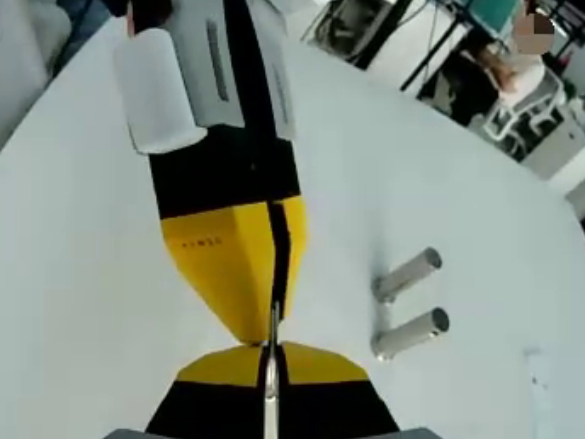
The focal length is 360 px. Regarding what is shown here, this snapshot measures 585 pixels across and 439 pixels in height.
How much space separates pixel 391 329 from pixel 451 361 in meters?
0.10

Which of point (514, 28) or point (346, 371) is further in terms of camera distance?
point (514, 28)

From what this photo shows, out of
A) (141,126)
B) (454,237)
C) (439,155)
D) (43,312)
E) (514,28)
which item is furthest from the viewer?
(514,28)

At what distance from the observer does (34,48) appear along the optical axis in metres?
0.24

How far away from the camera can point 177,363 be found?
0.646 ft

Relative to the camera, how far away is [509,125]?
2.15 metres

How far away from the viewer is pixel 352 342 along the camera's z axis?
0.865ft

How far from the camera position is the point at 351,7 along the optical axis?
7.130 ft

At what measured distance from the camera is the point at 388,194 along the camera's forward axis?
388 millimetres

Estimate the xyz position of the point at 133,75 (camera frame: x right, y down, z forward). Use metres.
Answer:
(-0.039, -0.035, 0.078)

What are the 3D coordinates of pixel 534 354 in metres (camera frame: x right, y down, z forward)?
(0.323, 0.185, 0.373)

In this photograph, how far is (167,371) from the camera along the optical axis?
19.1 cm

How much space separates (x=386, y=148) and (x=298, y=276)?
241 mm

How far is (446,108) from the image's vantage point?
90.82 inches

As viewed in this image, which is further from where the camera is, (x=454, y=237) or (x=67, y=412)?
(x=454, y=237)

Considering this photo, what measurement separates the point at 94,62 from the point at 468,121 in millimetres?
2339

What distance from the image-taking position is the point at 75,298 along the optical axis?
0.18 meters

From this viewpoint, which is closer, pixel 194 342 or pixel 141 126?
pixel 141 126

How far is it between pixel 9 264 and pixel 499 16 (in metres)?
1.95

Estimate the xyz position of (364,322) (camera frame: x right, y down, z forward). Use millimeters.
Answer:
(59, 83, 280)

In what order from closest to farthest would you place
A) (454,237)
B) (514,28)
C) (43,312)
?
(43,312), (454,237), (514,28)

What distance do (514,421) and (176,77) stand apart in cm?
44.0

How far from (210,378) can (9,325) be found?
0.16 meters
